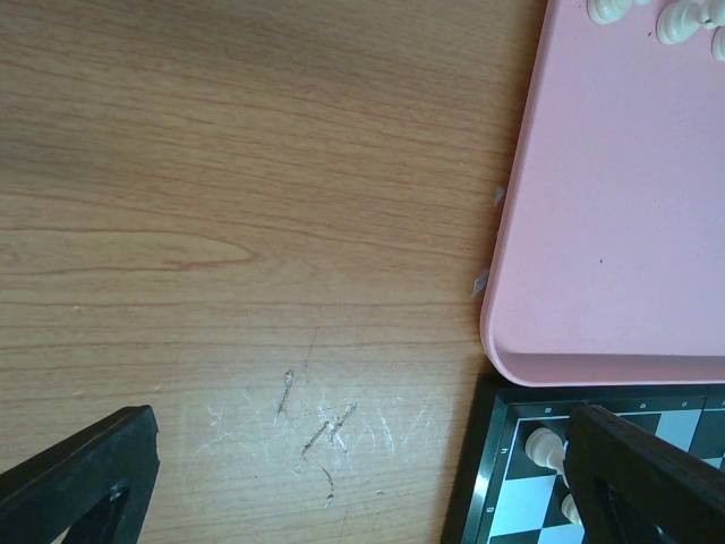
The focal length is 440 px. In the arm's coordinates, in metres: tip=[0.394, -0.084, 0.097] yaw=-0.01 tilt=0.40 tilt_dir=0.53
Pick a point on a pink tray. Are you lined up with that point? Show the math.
Pink tray: at (605, 294)
Where the gripper would land: (288, 315)
Gap right in the image ≈ 0.158 m
Gap up in the image ≈ -0.004 m
Image right, in the arm's axes = (cos(yaw), sin(yaw)) = (cos(-0.01), sin(-0.01)) = (1.000, -0.010)
Image up, in the arm's axes = (-sin(yaw), cos(yaw)) = (0.010, 1.000)
Move = gap right × image right + gap up × image up = 0.158 × (1.000, -0.010) + (-0.004) × (0.010, 1.000) = (0.158, -0.006) m
Target = tip + move = (0.394, -0.084) + (0.158, -0.006) = (0.552, -0.090) m
Length of the move = √(0.158² + (-0.006)²) = 0.158 m
Lined up (within 0.02 m)? 0.158 ≥ 0.02, so no
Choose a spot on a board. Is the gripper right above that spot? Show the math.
Board: at (510, 499)
Where the gripper would land: (288, 315)
Gap right in the image ≈ 0.101 m
Gap up in the image ≈ -0.100 m
Image right, in the arm's axes = (cos(yaw), sin(yaw)) = (cos(-0.01), sin(-0.01)) = (1.000, -0.010)
Image up, in the arm's axes = (-sin(yaw), cos(yaw)) = (0.010, 1.000)
Move = gap right × image right + gap up × image up = 0.101 × (1.000, -0.010) + (-0.100) × (0.010, 1.000) = (0.100, -0.101) m
Target = tip + move = (0.394, -0.084) + (0.100, -0.101) = (0.494, -0.185) m
Length of the move = √(0.100² + (-0.101)²) = 0.142 m
Lined up (within 0.02 m)? 0.142 ≥ 0.02, so no
